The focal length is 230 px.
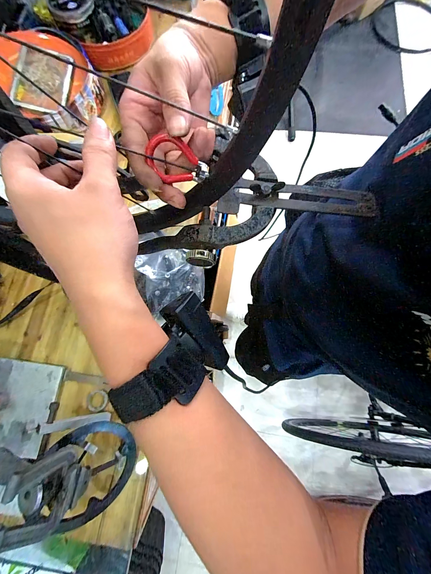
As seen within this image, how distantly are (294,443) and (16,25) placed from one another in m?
1.921

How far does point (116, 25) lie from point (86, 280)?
3.383ft

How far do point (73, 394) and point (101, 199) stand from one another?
21.22 inches

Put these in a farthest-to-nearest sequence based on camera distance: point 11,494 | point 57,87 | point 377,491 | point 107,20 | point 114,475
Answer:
point 377,491
point 107,20
point 57,87
point 114,475
point 11,494

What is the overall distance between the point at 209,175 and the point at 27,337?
0.593 meters

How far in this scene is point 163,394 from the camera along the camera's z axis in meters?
0.143

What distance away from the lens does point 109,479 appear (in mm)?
493

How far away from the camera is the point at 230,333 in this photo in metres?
1.304

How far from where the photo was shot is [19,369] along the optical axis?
1.766 feet

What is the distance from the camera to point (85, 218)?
0.143 meters

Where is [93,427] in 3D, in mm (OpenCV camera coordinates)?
(-239, 274, 458)

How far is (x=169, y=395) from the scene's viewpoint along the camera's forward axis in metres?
0.143

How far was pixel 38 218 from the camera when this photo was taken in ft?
0.460

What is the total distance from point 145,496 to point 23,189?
648 millimetres

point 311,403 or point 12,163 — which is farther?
point 311,403

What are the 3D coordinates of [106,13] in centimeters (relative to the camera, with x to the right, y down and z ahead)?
(-33.1, -83.4, 71.3)

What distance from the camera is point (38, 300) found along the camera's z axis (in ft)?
1.845

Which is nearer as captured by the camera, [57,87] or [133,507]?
[133,507]

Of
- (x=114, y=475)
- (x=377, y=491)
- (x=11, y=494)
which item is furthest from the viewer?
(x=377, y=491)

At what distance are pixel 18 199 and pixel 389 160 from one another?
0.309 metres

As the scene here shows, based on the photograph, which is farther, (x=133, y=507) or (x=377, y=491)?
(x=377, y=491)

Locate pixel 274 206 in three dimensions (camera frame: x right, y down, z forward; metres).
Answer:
(0.057, -0.078, 0.228)

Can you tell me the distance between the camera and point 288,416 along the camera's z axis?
1295mm
